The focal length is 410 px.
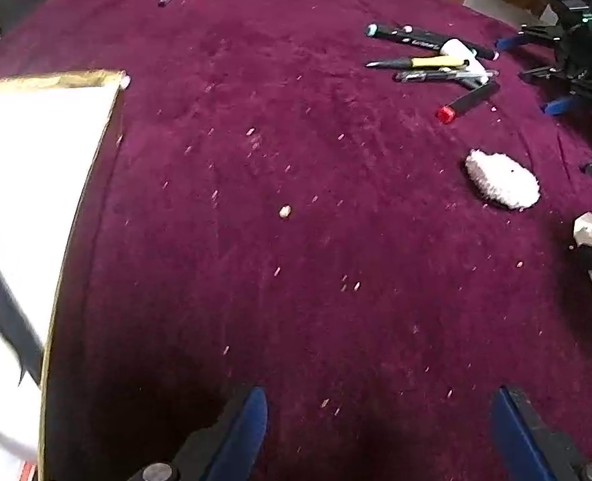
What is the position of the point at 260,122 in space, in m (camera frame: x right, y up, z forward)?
(-0.027, 0.084, 0.288)

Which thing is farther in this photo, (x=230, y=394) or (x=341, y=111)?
(x=341, y=111)

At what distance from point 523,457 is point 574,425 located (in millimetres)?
161

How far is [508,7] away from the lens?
3.628 metres

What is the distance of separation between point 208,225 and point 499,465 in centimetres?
19.8

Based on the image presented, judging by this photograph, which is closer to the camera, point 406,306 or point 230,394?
point 230,394

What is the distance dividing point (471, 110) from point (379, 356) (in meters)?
0.291

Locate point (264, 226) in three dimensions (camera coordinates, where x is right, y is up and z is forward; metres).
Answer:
(-0.017, 0.008, 0.230)

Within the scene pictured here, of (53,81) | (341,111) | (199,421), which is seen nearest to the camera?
(199,421)

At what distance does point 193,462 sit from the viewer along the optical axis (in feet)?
0.256

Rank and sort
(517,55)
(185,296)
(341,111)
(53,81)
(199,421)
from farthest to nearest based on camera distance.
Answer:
(517,55)
(341,111)
(53,81)
(185,296)
(199,421)

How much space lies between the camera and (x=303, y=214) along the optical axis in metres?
0.241

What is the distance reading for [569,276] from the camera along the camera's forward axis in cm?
25.2

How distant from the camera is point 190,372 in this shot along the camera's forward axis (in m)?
0.172

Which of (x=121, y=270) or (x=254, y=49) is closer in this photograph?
(x=121, y=270)

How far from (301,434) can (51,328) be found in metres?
0.110

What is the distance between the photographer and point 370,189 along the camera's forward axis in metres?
0.264

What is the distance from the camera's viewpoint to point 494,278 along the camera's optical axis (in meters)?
0.237

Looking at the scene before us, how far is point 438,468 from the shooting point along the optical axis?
0.521 ft

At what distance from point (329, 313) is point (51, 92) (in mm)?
221

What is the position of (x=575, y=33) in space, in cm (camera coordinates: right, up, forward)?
(35.8, 29.9, 41.3)

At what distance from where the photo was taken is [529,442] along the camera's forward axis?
72 millimetres

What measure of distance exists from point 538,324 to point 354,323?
4.83 inches
